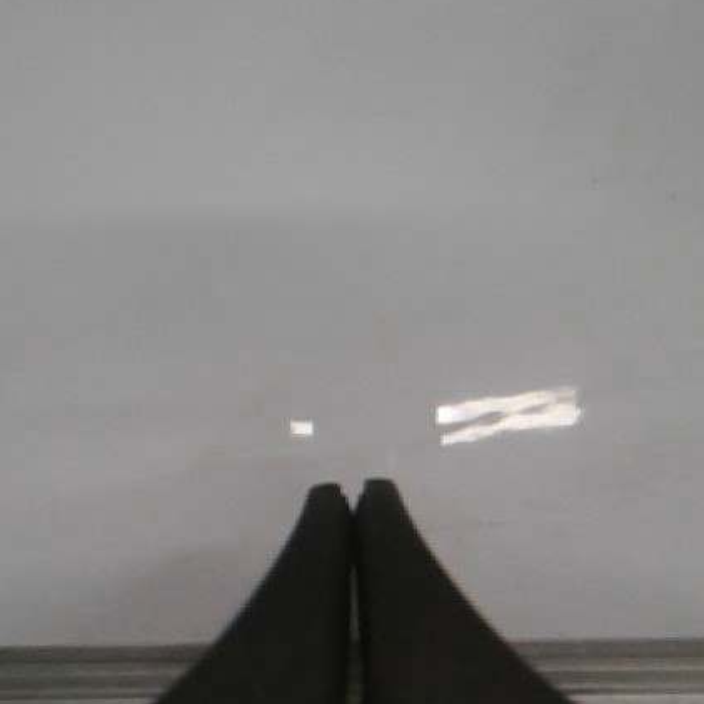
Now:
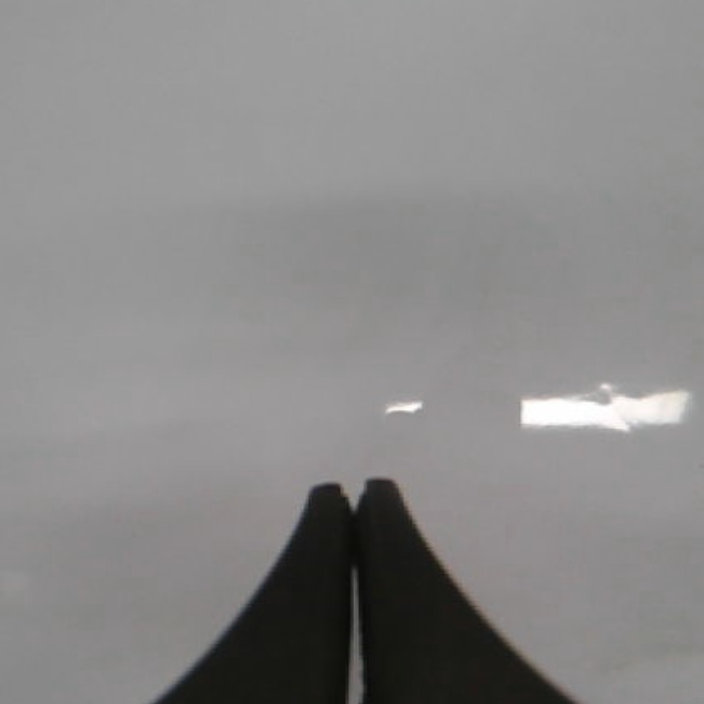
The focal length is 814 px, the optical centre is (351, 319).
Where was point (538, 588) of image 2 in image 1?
[405, 340]
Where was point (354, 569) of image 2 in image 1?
on the gripper
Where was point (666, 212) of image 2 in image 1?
out of view
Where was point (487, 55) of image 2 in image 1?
out of view
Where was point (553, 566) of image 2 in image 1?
[424, 313]
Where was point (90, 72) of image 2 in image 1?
out of view
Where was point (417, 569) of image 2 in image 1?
on the gripper
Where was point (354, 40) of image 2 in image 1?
out of view
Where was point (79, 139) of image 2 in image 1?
out of view
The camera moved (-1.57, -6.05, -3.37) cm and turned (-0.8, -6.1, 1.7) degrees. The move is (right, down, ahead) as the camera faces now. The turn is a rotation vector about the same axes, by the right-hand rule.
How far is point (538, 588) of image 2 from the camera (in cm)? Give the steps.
In image 1: (405, 340)
Lens distortion: small
Without the rotation = (405, 340) rotated by (0.8, 6.1, -1.7) degrees = (493, 326)
Shift in y = 326 - 588 = -262 px
Pixels from centre = 326 - 319 = 7 px
Depth = (focal length * move down - pixels from centre * move ahead) / shift = (814 * (-6.05) - 7 * (-3.37)) / (-262) = (-4924.7 - (-23.59)) / (-262) = -4901.11 / (-262) = 18.7 cm
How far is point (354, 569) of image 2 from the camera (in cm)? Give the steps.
In image 1: it moves with the camera, so can't triangulate
Depth by eye ~ 8.9 cm
